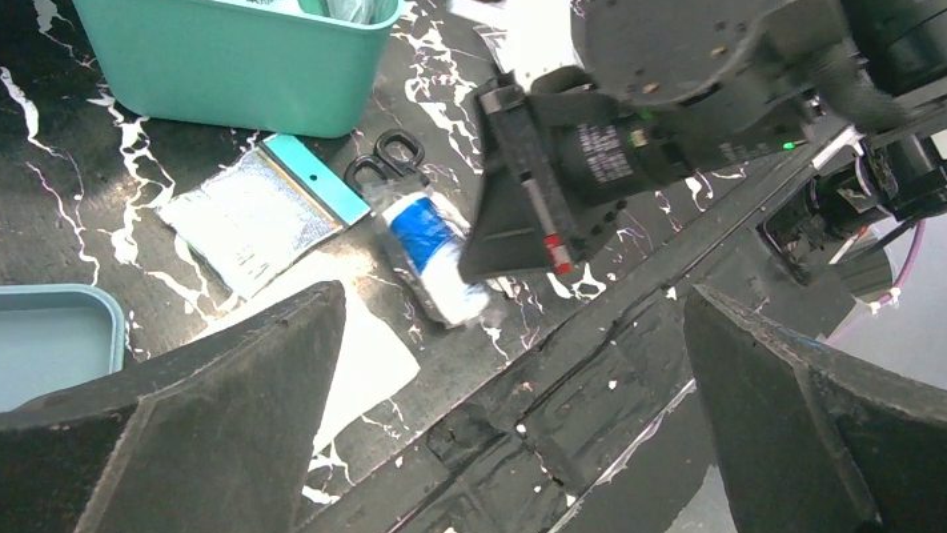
Operator: How far should I advance the hand so its fingertips are level with the darker teal divided plastic tray seen at 47,331 in cm?
Robot: 6.2
Operator: How far should I advance the hand so its fingertips are level with the teal-green rounded plastic box seen at 215,61 in cm?
Robot: 17.6
Operator: The teal-green rounded plastic box seen at 215,61 is to the right of the end effector, true?
Robot: No.
Operator: quick check: the darker teal divided plastic tray seen at 47,331 left or right of the tool tip
Robot: left
